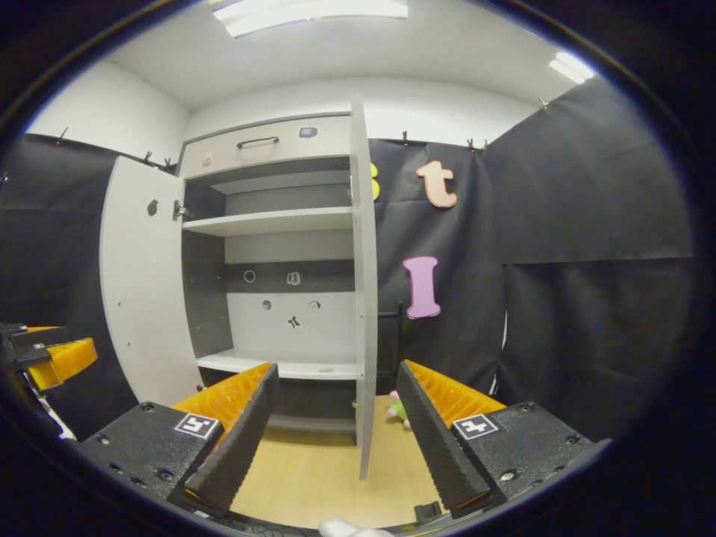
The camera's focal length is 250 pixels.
**For pixel 309,426 and pixel 166,388, whose distance to the camera is larger?**
pixel 309,426

**Pixel 309,426 and pixel 429,427: distance? (Unit: cm)**
73.5

**I need the actual distance from pixel 292,163 to pixel 376,106, not the on-screen one. (Unit: cm)**
108.6

**Please compute the straight-line distance between pixel 166,388 and pixel 530,252. (Unit: cm)**
145.0

**Depth of pixel 199,317 from the viewer? (Unit: cm)**
63.7

**How far is pixel 376,106 from me, looking through this camera? (Unit: cm)**
116.8

**What's nearer the camera in this picture, pixel 530,252 or pixel 429,427?**
pixel 429,427

